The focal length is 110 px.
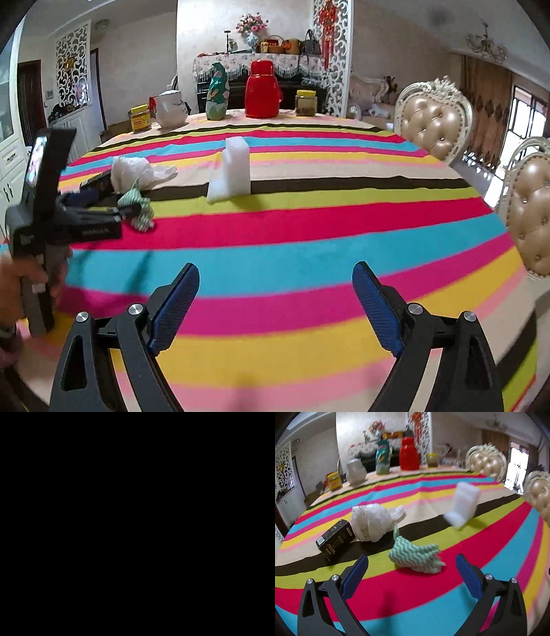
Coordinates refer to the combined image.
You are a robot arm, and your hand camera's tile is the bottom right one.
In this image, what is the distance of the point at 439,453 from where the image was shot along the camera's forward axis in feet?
8.765

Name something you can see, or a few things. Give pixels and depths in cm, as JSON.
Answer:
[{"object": "black box", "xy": [335, 539], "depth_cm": 15.9}, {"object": "crumpled green-and-white zigzag cloth", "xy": [416, 558], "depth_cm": 13.4}, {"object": "white foam block", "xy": [464, 505], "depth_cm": 20.8}, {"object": "crumpled white plastic bag", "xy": [373, 522], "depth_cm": 17.1}]

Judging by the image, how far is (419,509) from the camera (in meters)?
0.269

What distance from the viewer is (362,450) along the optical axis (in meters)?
1.594

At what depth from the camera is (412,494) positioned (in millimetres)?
341

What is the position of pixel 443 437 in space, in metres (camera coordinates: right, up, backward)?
(1.043, 2.937, -2.527)

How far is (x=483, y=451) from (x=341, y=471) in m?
2.716

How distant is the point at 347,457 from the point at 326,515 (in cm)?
229.9

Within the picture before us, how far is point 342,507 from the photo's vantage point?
12.34 inches

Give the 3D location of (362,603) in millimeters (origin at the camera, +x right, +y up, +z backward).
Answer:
(-69, -110, -106)

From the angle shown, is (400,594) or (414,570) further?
(414,570)

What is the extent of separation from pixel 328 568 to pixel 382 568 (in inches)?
4.51

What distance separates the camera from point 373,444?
1.633m

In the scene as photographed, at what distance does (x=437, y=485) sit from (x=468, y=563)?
36.7cm

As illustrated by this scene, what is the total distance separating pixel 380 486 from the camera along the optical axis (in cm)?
42.0

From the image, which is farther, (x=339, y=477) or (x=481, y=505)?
(x=339, y=477)

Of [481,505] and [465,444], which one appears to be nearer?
[481,505]

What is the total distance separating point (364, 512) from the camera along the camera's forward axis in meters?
0.161
